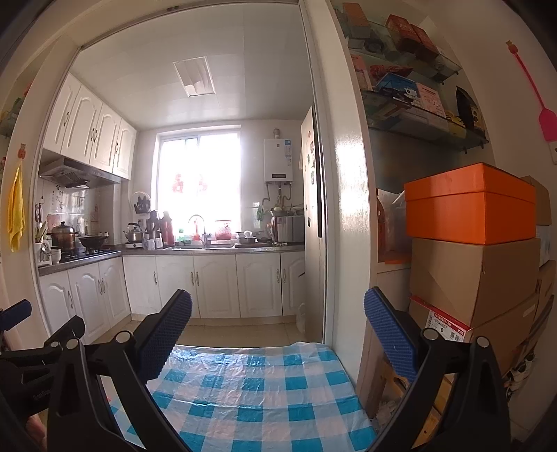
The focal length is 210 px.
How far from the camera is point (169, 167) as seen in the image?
7.902 ft

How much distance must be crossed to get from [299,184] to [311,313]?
153.0cm

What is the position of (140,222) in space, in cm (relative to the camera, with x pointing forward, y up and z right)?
(214.5, 10.1, -164.1)

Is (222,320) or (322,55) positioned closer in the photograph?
(322,55)

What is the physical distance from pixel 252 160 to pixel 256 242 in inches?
39.83

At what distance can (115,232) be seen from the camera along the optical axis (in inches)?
77.73

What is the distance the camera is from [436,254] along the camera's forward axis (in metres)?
0.322

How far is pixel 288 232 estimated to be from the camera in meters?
2.147

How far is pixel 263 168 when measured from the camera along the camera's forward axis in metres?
2.450

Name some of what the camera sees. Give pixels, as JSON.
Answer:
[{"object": "orange box", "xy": [469, 205]}]

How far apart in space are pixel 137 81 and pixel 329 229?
2064mm

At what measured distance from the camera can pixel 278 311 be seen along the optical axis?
198.0cm

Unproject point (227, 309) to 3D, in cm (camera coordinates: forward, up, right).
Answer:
(192.4, -75.9, -50.3)

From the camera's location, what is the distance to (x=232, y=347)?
1.541m

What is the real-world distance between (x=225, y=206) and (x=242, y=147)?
747mm

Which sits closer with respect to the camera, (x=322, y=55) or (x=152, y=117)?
(x=322, y=55)

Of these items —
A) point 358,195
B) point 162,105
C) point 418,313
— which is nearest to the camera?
point 418,313

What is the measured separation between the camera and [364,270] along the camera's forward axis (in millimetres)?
453
